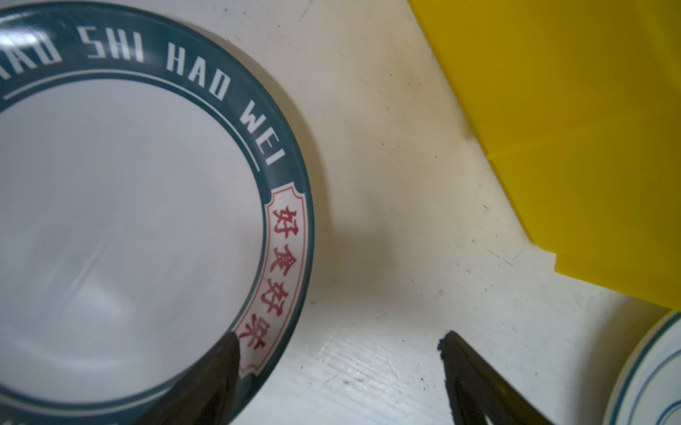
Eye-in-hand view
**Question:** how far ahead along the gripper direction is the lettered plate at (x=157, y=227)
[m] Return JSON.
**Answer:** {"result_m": 0.037}

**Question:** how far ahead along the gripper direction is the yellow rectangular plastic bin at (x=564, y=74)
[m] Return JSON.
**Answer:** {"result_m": 0.026}

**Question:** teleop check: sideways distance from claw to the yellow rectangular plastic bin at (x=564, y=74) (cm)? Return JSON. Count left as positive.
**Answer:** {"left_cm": -7.4}

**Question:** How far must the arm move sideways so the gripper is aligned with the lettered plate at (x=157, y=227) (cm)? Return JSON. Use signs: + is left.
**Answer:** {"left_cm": 8.8}

